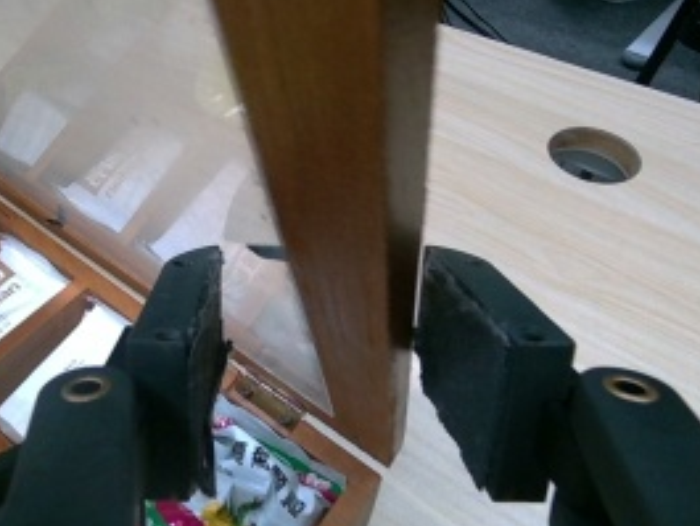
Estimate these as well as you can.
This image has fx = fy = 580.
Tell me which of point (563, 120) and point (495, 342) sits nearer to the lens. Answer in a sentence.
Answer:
Point (495, 342) is nearer the lens.
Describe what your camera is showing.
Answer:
My two black gripper fingers are on either side of the wooden frame of a raised, clear-paned lid, which belongs to a wooden box holding packets on a light wood-grain table.
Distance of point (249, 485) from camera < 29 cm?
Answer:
Yes
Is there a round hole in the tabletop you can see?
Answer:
Yes, there is a round hole in the tabletop.
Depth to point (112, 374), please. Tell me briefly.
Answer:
Somewhere near 6.7 cm.
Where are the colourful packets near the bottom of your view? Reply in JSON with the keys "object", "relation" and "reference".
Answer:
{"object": "colourful packets", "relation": "in", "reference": "wooden box"}
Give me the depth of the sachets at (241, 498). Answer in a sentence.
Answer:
The camera is 17.1 cm from the sachets at (241, 498).
